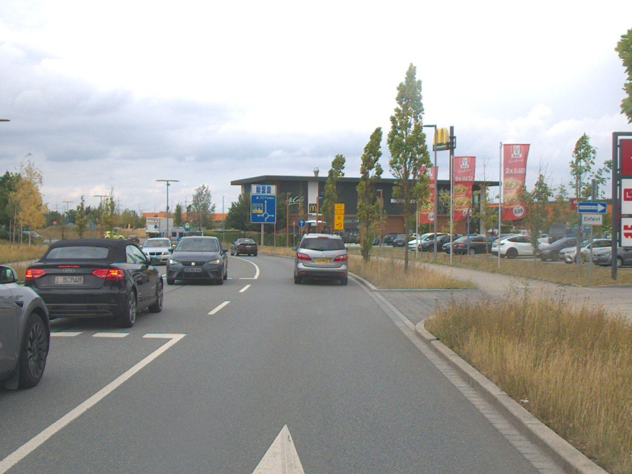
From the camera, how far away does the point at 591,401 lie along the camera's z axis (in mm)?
6162

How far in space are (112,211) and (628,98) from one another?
6186cm

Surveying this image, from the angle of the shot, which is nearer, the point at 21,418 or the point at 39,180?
the point at 21,418

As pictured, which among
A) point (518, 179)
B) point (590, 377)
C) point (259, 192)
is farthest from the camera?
point (259, 192)

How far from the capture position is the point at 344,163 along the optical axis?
4872cm

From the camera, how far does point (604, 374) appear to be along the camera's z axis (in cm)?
713

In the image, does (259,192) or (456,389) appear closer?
(456,389)

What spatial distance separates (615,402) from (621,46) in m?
2.84

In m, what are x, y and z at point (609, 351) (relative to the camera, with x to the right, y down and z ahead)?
(3.49, 1.30, 9.27)

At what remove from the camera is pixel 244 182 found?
7424cm

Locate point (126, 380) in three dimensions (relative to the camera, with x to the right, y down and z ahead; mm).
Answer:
(-1988, 1433, 8073)

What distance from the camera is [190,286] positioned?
897 inches

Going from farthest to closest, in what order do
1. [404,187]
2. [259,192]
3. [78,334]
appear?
1. [259,192]
2. [404,187]
3. [78,334]

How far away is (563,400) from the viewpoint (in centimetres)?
635

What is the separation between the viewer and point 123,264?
12465 mm

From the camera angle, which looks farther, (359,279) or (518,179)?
(518,179)

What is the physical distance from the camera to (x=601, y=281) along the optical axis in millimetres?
22847

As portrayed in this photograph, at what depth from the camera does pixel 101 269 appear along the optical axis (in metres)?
12.1

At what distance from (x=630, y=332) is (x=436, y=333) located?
9.16 feet

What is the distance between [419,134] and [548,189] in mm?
14606

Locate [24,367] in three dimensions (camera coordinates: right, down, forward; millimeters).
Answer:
(-2774, 1188, 7315)

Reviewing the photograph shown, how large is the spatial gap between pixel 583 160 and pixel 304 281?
46.8 feet

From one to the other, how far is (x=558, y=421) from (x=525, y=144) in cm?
3738
